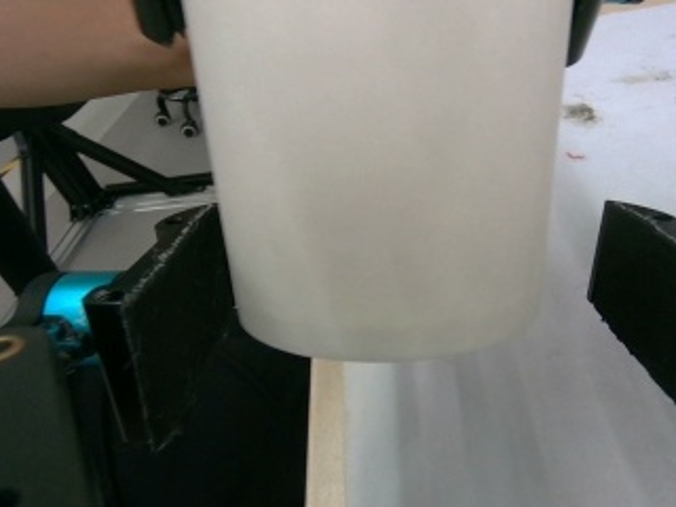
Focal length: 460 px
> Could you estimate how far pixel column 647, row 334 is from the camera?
Roughly 0.084 m
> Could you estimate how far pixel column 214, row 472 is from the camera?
Roughly 0.321 m
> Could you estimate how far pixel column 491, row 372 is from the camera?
Roughly 0.182 m
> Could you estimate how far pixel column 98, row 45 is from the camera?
Roughly 0.294 m
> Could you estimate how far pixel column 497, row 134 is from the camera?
Roughly 0.069 m
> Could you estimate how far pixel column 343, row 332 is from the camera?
Roughly 0.081 m
